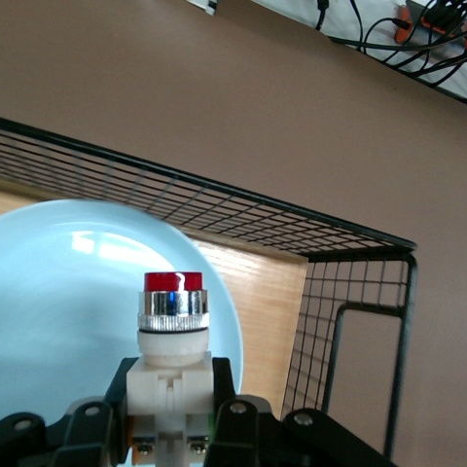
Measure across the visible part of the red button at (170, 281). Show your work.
Actual span ≈ 2.2 cm
Edge pixels: (145, 281), (201, 281)
Span in pixels = 201 − 145 = 56 px
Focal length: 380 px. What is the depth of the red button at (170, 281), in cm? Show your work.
Distance from the camera = focal length × actual span ÷ span in pixels = 380 × 2.2 ÷ 56 = 14.9 cm
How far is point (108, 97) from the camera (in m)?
0.393
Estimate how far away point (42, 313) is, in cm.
21.5
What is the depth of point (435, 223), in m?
0.512
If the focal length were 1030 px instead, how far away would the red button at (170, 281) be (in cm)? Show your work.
Distance from the camera = focal length × actual span ÷ span in pixels = 1030 × 2.2 ÷ 56 = 40.5 cm
